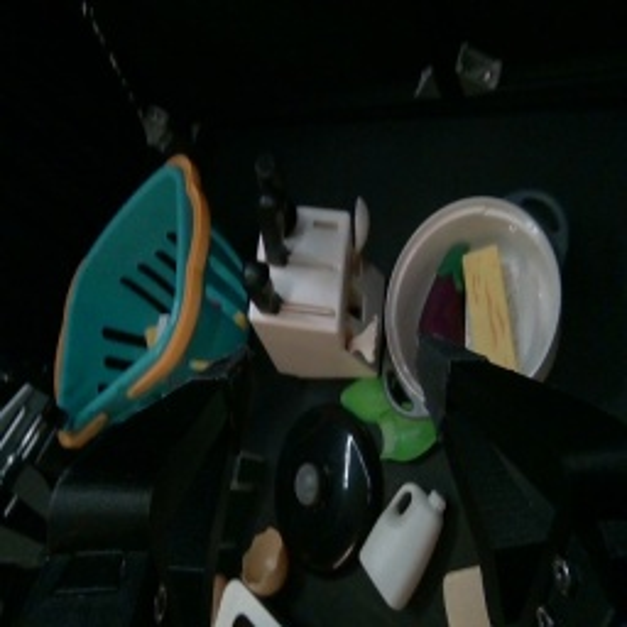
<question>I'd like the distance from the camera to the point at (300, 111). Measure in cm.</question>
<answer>It's roughly 48.9 cm from the lens.</answer>
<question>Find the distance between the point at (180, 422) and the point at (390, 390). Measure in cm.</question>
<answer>25.2 cm</answer>
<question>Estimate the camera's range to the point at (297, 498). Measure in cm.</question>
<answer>About 35.4 cm from the camera.</answer>
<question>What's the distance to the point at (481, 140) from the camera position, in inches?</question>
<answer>Maybe 13.4 in.</answer>
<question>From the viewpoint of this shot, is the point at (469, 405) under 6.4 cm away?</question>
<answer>nope</answer>
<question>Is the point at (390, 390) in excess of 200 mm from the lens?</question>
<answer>yep</answer>
